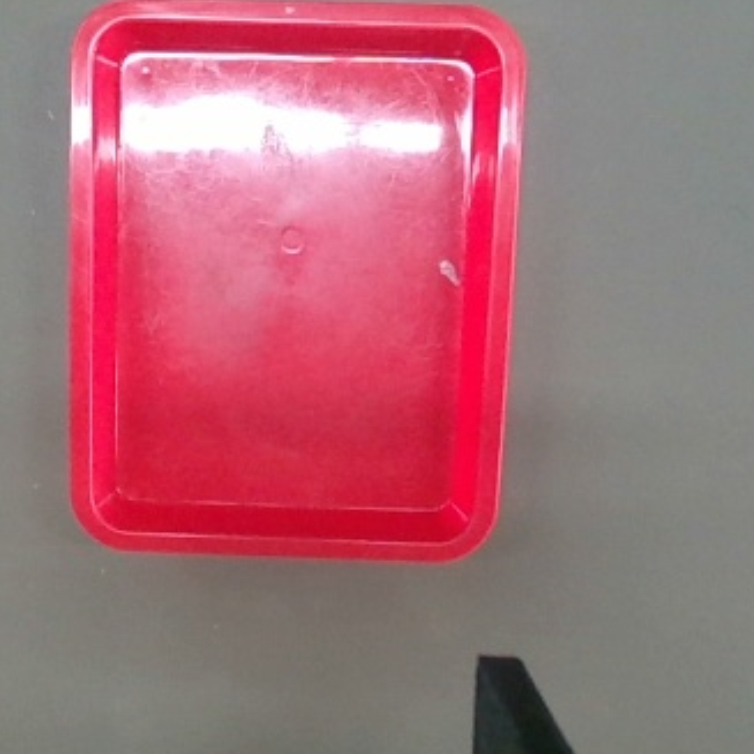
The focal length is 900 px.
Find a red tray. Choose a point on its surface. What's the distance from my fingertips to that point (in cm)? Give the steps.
Where the fingertips would meet: at (223, 676), depth ≈ 16.4 cm
Red tray: at (293, 169), depth ≈ 55.1 cm
Ahead = object depth − fingertip depth = 55.1 − 16.4 = 38.7 cm
Right of the fingertips ≈ 1.8 cm
Down from the fingertips ≈ -17.2 cm
Total distance = √(ahead² + right² + down²) = √(38.7² + 1.8² + (-17.2)²) = 42.4 cm
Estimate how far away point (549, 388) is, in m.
0.57
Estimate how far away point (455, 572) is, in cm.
58.3
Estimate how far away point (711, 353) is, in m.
0.56
